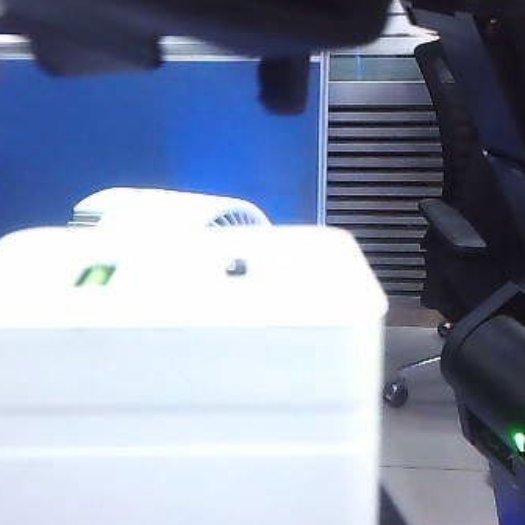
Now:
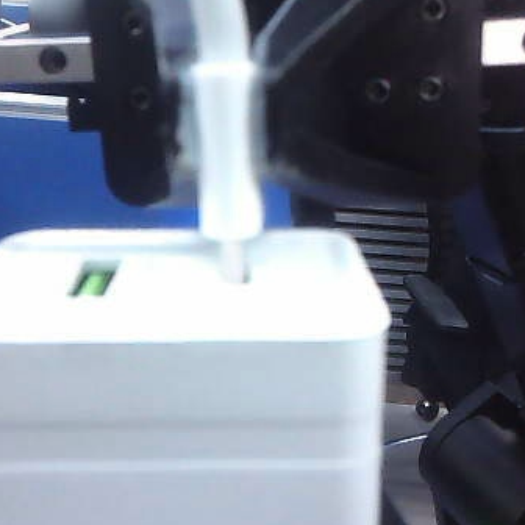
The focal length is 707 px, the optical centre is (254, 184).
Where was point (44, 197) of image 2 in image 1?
[48, 140]
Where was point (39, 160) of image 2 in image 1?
[40, 102]
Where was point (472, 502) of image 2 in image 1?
[494, 406]
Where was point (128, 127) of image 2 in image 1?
moved
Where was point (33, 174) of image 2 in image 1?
[35, 116]
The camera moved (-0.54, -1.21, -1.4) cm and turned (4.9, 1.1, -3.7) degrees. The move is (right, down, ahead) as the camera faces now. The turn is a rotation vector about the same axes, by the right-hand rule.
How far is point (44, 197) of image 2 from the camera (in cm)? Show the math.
Same point in image 1: (48, 140)
Lens distortion: small
Corrected for the turn = (48, 140) rotated by (-4.9, -1.1, 3.7) degrees = (35, 187)
Shift in y = 187 − 197 = -10 px
Pixels from centre = 187 − 184 = 3 px
Depth = (focal length × move down − pixels from centre × move ahead) ÷ shift = (707 × (-1.21) − 3 × (-1.4)) ÷ (-10) = (-855.47 − (-4.2)) ÷ (-10) = -851.27 ÷ (-10) = 85.1 cm
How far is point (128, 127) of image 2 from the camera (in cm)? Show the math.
Same point in image 1: it moved, so can't triangulate
Depth ≈ 15.5 cm
